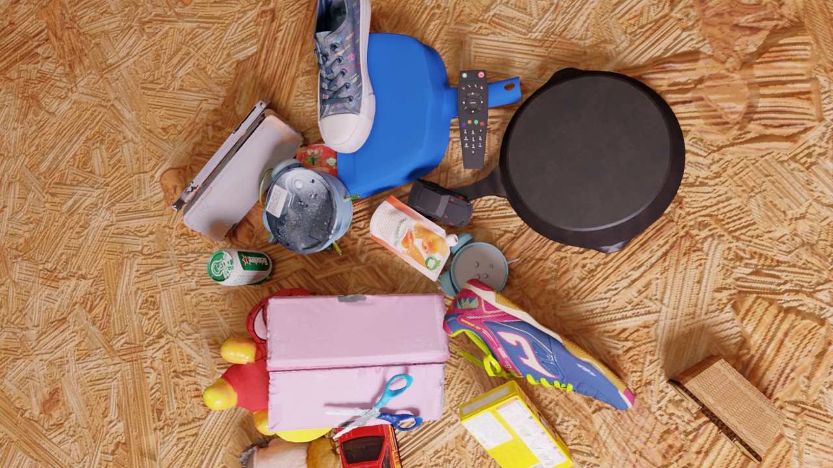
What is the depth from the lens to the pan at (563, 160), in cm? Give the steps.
Edge pixels: (414, 182), (681, 182)
Real size across the view ≈ 34.0 cm
Size in pixels = 681 - 414 = 267 px
Focal length ≈ 600 px
Depth = focal length · real size / size in pixels = 600 · 34.0 / 267 = 76.4 cm
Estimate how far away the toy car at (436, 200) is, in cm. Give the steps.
Edge pixels: (410, 191), (471, 215)
Real size across the view ≈ 8.6 cm
Size in pixels = √((471 - 410)² + (215 - 191)²) = 66 px
Depth = focal length · real size / size in pixels = 600 · 8.6 / 66 = 78.2 cm
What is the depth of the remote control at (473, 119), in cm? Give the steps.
Edge pixels: (473, 70), (473, 169)
Real size across the view ≈ 12.7 cm
Size in pixels = 169 - 70 = 99 px
Depth = focal length · real size / size in pixels = 600 · 12.7 / 99 = 77.0 cm
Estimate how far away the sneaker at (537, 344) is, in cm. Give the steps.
Edge pixels: (456, 293), (628, 408)
Real size across the view ≈ 24.9 cm
Size in pixels = √((628 - 456)² + (408 - 293)²) = 207 px
Depth = focal length · real size / size in pixels = 600 · 24.9 / 207 = 72.2 cm
